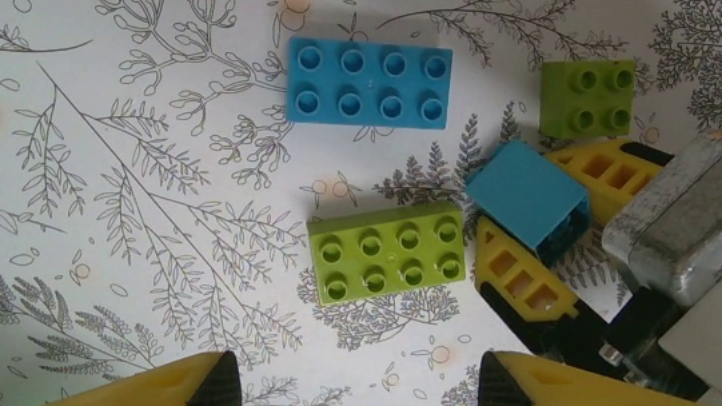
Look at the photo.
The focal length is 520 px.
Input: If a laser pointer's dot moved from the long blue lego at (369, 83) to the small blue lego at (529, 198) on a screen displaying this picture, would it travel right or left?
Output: right
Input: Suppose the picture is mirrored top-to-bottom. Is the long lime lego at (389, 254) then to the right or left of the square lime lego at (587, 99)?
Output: left
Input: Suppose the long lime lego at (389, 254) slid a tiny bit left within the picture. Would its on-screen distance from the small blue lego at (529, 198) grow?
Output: yes
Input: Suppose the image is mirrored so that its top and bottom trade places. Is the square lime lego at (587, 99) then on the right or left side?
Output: right
